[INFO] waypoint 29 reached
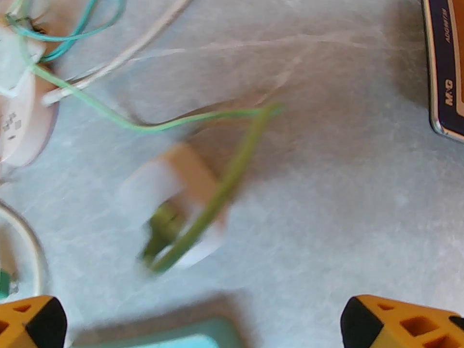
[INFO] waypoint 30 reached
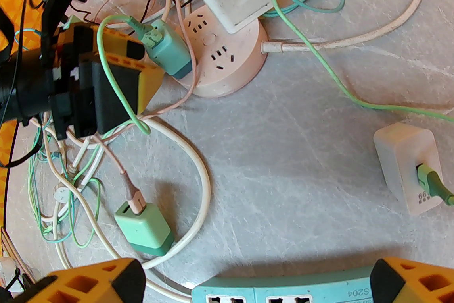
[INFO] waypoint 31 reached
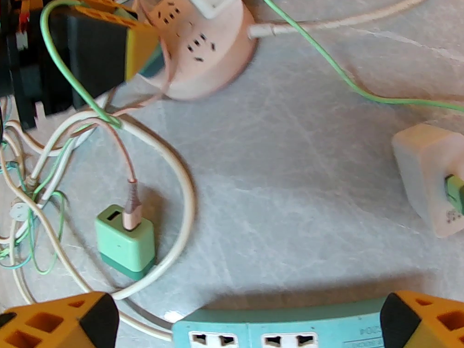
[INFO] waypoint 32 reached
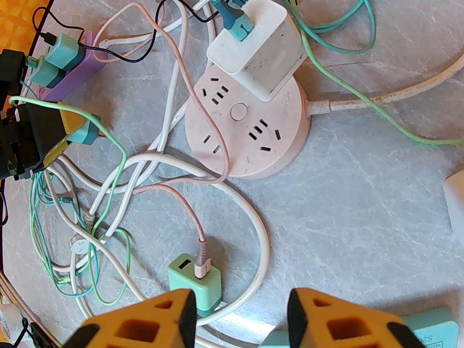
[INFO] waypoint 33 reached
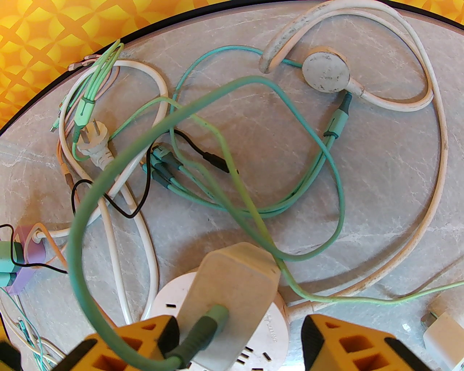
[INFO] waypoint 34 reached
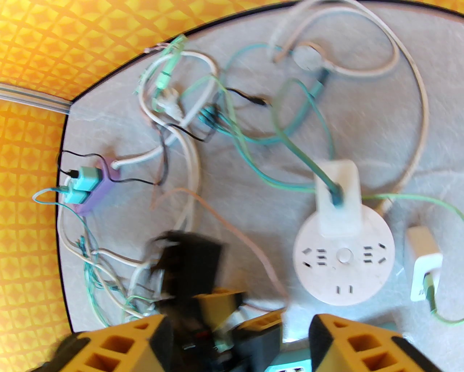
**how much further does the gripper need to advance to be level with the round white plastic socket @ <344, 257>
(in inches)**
3.9 inches

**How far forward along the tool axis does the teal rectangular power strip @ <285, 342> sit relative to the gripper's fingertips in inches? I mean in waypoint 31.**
1.1 inches

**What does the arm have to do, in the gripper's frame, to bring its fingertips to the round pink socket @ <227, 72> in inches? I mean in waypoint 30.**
left 0.9 inches, up 1.3 inches, forward 6.5 inches

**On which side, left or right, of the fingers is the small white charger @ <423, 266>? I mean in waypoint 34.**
right

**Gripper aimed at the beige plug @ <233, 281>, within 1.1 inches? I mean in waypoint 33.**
yes

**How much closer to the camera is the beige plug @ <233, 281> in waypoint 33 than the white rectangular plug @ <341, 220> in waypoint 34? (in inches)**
2.9 inches

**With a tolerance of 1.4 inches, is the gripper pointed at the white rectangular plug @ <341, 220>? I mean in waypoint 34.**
no

